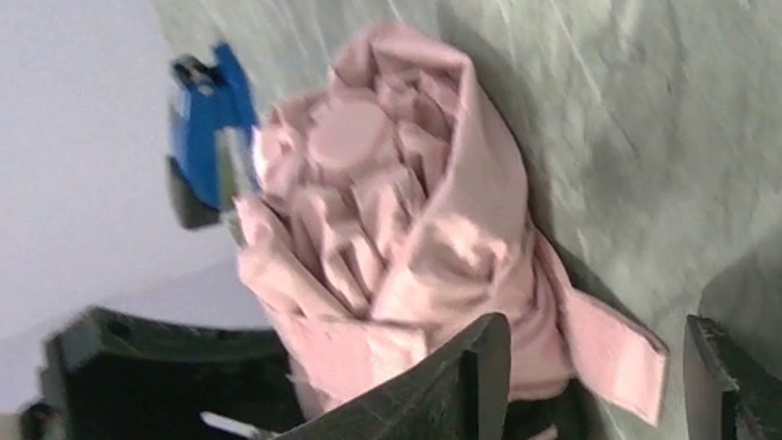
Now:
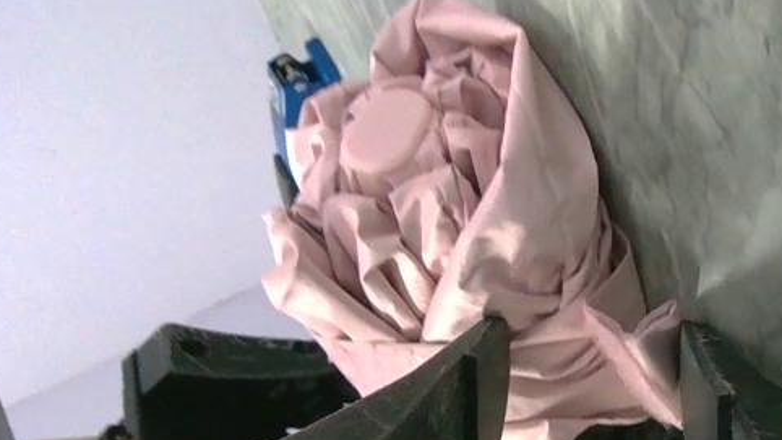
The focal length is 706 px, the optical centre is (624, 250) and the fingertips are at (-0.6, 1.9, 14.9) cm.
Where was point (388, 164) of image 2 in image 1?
[352, 162]
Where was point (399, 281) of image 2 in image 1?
[355, 263]
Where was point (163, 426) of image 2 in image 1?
[90, 403]
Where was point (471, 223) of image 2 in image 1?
[423, 215]
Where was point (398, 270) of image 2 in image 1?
[354, 253]
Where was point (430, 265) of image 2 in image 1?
[383, 250]
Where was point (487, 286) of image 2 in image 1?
[434, 270]
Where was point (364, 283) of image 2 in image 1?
[325, 263]
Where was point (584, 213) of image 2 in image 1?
[515, 211]
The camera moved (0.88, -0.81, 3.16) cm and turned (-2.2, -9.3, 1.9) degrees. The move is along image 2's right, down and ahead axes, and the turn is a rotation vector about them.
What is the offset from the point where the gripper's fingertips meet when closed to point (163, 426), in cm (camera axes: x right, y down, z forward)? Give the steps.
In image 1: (90, 403)
Lens distortion: small
Corrected for the turn = (90, 403) rotated by (2.2, 9.3, -1.9) degrees = (259, 375)
Shift in x = 259 - 163 = 96 px
Pixels from centre = 259 - 624 = -365 px
Depth = (focal length * move right - pixels from centre * move ahead) / shift = (706 * 0.88 - (-365) * 3.16) / 96 = (621.28 - (-1153.4)) / 96 = 1774.68 / 96 = 18.5 cm
Right of the camera: about -12.3 cm
Down from the camera: about 4.6 cm
Offset = (right, down, depth) - fingertips = (-12.3, 4.6, 18.5) - (-0.6, 1.9, 14.9) = (-11.7, 2.7, 3.6) cm
Between the fingers? no
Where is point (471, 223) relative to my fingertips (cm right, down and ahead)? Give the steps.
In image 1: (423, 215)
Lens distortion: small
Corrected for the turn = (423, 215) rotated by (2.2, 9.3, -1.9) degrees = (541, 194)
Shift in x = 541 - 471 = 70 px
Pixels from centre = 541 - 624 = -83 px
Depth = (focal length * move right - pixels from centre * move ahead) / shift = (706 * 0.88 - (-83) * 3.16) / 70 = (621.28 - (-262.28)) / 70 = 883.56 / 70 = 12.6 cm
Right of the camera = (x - centre x) * depth / focal length = (471 - 624) * 12.6 / 706 = -2.7 cm
Down from the camera = (y - centre y) * depth / focal length = (223 - 250) * 12.6 / 706 = -0.5 cm
Offset = (right, down, depth) - fingertips = (-2.7, -0.5, 12.6) - (-0.6, 1.9, 14.9) = (-2.1, -2.4, -2.3) cm
Between the fingers? no
